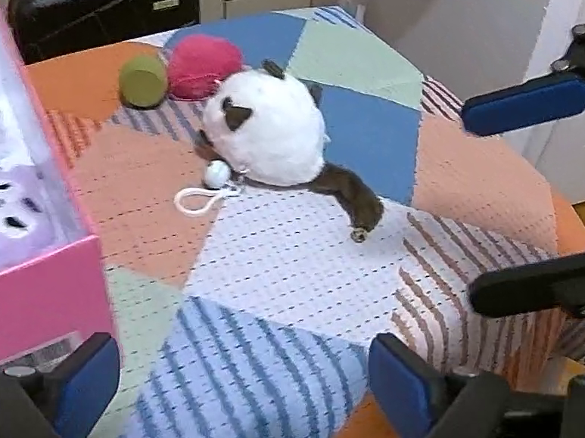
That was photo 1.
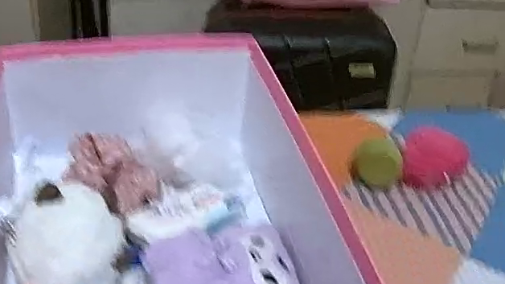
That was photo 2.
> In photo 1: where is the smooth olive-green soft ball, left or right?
left
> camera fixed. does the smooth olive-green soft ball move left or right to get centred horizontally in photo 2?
left
